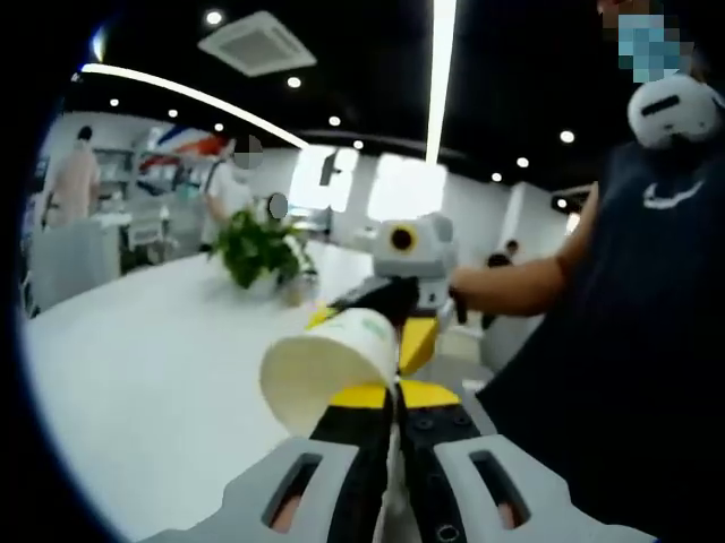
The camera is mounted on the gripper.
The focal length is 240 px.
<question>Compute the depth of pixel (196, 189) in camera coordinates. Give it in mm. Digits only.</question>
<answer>3412</answer>
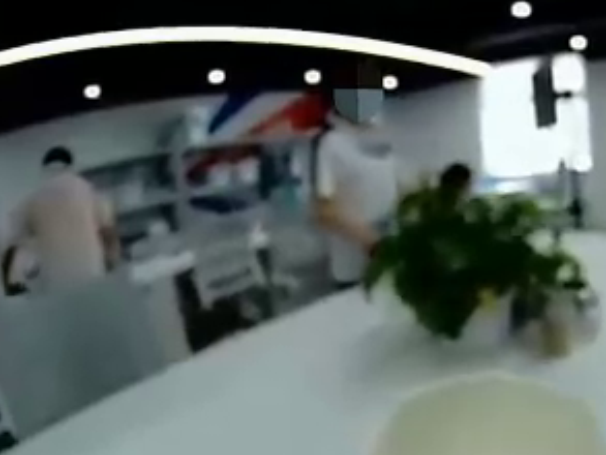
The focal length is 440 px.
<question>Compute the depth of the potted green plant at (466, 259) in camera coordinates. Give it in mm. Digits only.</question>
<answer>641</answer>
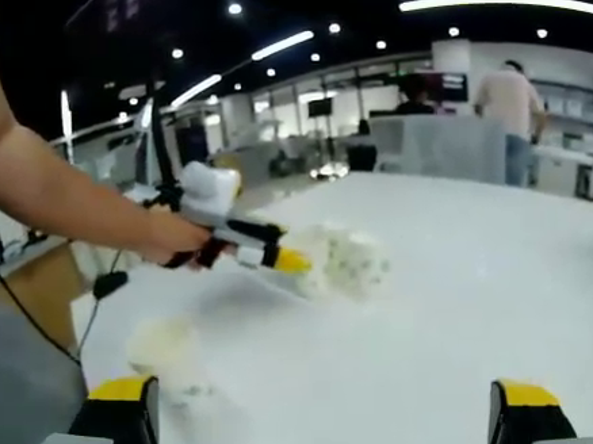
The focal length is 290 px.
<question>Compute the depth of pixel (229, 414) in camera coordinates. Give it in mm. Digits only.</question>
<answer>221</answer>
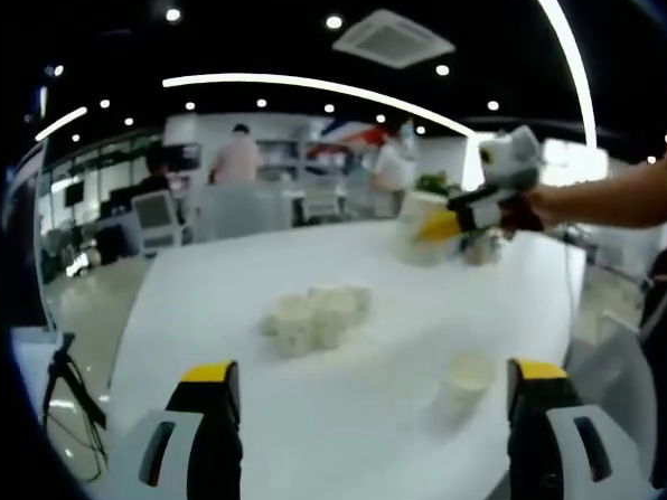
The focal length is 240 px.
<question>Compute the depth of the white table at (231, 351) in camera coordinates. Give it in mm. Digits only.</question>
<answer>367</answer>
